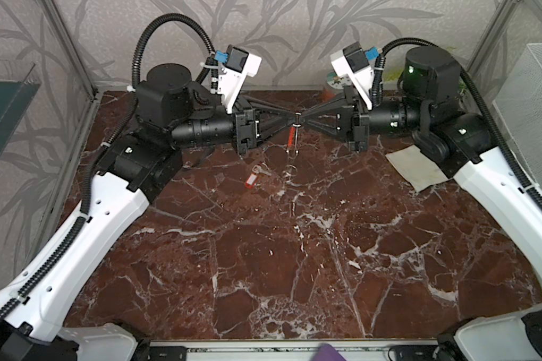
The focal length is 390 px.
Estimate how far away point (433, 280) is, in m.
0.862
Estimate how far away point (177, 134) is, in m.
0.558
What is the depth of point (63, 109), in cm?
113.6
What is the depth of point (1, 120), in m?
0.676
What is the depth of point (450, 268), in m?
0.878
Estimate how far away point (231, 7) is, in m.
1.065
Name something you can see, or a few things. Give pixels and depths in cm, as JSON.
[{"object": "key with red tag", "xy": [256, 170], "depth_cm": 105.0}]
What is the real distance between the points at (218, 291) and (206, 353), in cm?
11.8
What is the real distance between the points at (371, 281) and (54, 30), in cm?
102.5
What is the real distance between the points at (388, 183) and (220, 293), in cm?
50.3
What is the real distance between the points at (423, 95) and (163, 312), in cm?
67.5
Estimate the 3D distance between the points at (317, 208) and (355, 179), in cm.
14.1
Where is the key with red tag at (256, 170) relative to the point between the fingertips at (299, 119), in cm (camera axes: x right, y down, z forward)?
-7.1, 13.3, 43.8
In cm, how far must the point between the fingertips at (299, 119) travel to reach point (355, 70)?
11.7
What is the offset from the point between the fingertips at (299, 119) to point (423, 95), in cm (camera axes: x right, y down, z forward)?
16.3, -3.3, -7.5
